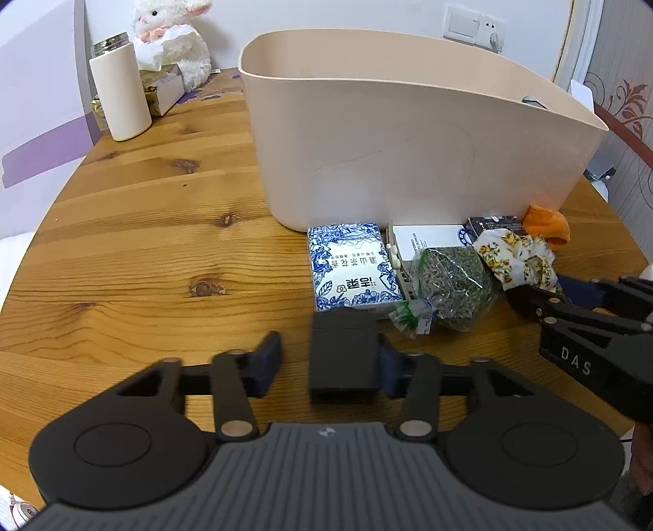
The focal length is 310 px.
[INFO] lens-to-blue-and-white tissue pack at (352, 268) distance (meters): 0.176
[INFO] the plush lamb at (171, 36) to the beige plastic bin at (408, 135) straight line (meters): 0.468
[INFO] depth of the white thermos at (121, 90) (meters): 0.276
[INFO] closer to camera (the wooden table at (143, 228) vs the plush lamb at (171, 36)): wooden table
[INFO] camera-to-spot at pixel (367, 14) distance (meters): 0.467
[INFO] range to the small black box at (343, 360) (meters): 0.130
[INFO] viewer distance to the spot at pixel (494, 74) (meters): 0.280
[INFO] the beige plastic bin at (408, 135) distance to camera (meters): 0.162
